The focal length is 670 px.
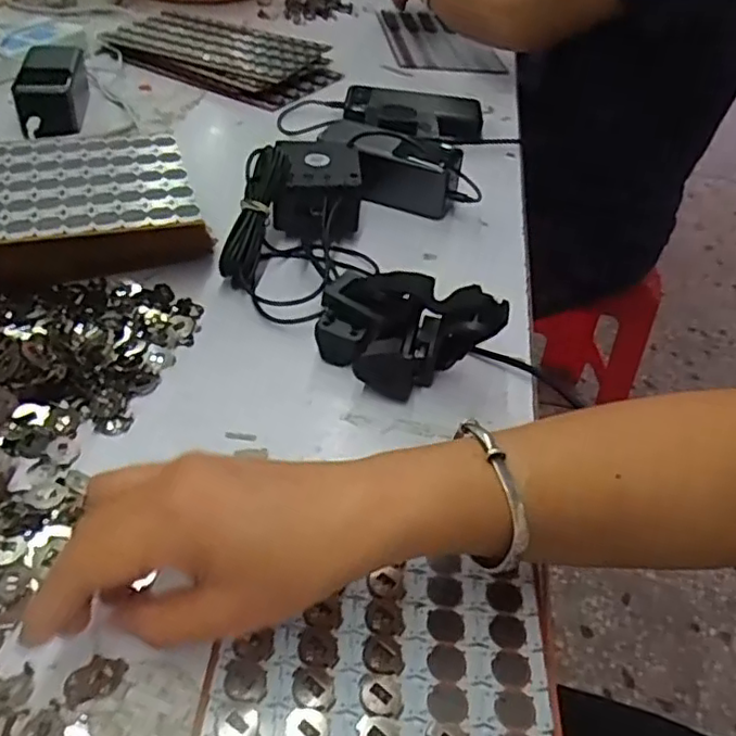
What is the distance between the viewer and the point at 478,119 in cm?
76.1

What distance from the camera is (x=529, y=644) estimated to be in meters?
0.322

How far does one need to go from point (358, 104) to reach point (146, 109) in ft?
0.774

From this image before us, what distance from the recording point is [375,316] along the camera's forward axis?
435 millimetres

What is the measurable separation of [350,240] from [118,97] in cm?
38.5

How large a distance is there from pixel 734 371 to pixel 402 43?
4.096 ft

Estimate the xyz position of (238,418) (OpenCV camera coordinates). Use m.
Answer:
(-0.081, 0.032, 0.420)

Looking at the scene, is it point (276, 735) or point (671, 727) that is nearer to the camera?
point (276, 735)

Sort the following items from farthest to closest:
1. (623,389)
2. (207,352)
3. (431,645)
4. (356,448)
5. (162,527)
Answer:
1. (623,389)
2. (207,352)
3. (356,448)
4. (431,645)
5. (162,527)

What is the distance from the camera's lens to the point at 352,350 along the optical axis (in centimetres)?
44.6

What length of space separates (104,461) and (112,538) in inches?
5.77

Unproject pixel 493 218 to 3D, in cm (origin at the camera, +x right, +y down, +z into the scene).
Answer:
(11.6, -13.8, 62.0)

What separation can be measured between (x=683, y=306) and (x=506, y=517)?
6.050ft

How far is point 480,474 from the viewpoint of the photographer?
28.5 cm

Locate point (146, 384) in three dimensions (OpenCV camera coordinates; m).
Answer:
(-0.142, 0.011, 0.427)

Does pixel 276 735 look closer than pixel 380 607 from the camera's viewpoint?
Yes

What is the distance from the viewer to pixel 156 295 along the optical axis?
0.490 meters

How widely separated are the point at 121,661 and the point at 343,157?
0.420 meters

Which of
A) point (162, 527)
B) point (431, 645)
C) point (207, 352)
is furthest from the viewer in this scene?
point (207, 352)

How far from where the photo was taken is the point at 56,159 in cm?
52.3

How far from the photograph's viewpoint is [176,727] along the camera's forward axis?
28.4cm

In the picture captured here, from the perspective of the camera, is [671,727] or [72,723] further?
[671,727]

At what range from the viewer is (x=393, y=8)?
3.703 feet
